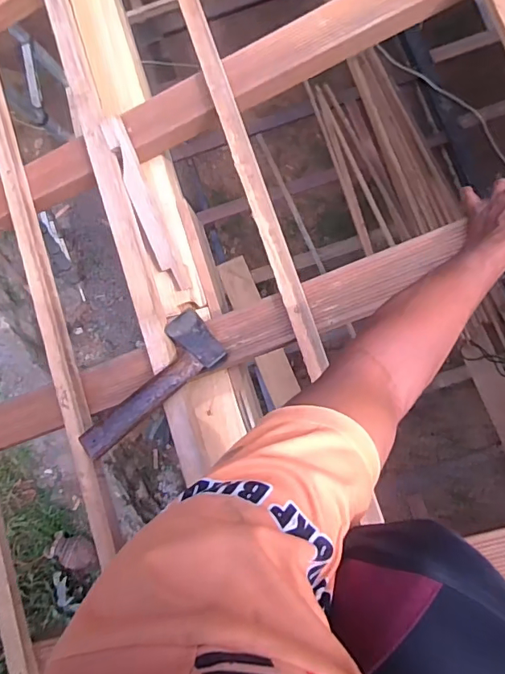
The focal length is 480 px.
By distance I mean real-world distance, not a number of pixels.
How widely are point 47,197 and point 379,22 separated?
0.574m

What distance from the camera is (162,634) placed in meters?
0.194

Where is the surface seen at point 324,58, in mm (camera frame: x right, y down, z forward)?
(104, -402, 686)

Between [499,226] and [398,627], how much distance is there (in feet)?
1.434

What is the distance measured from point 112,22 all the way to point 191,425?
2.301 ft

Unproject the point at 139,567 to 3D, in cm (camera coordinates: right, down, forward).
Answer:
(-5.3, 10.9, 22.5)

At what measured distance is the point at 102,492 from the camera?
68.3 centimetres

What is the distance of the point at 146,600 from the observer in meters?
0.210

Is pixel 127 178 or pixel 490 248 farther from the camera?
pixel 127 178

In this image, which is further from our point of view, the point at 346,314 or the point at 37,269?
the point at 37,269

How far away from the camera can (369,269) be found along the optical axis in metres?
0.640

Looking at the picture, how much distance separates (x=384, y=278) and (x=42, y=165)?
0.578 metres

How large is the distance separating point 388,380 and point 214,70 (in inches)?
21.47

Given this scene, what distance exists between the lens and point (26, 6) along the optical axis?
0.880m

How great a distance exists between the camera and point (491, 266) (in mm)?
484

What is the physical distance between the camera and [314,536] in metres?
0.271

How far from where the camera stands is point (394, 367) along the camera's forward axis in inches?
15.90

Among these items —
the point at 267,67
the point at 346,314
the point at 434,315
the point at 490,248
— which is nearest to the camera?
the point at 434,315

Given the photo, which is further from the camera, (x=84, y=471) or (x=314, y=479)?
(x=84, y=471)

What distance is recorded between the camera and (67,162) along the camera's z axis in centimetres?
78.7

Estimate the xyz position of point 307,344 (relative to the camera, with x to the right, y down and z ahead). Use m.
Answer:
(0.072, 0.010, 0.622)

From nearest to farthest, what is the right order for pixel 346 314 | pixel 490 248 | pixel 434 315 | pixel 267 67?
pixel 434 315 → pixel 490 248 → pixel 346 314 → pixel 267 67

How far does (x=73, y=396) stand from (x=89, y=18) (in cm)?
67.3
